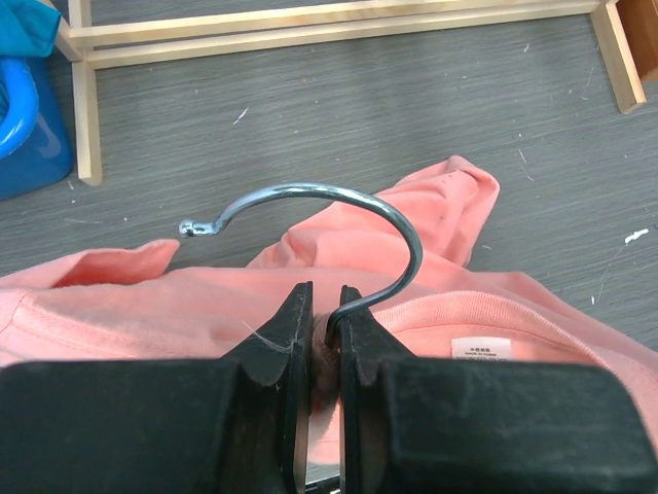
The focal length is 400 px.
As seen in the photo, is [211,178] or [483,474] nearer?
[483,474]

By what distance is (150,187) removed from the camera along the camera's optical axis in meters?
0.411

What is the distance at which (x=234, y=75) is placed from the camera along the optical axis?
0.440m

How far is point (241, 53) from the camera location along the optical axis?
0.445 m

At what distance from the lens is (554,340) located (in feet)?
0.516

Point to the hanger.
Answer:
(308, 192)

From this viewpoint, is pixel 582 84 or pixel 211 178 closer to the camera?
pixel 211 178

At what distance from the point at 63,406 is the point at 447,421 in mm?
31

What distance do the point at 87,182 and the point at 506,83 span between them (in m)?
0.466

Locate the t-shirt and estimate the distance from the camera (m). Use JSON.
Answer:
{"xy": [452, 220], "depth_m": 0.371}

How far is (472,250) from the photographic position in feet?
1.382

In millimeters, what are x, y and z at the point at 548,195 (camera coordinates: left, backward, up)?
(-241, -439, 59)

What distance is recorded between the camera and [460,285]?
1.153ft

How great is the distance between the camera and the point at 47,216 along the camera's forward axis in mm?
399

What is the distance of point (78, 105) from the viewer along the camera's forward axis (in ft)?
1.303

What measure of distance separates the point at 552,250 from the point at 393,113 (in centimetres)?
22.6

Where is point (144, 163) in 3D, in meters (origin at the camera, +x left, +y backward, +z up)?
(0.191, -0.415, 0.089)

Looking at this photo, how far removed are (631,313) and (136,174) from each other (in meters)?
0.538

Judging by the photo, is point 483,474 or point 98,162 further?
point 98,162
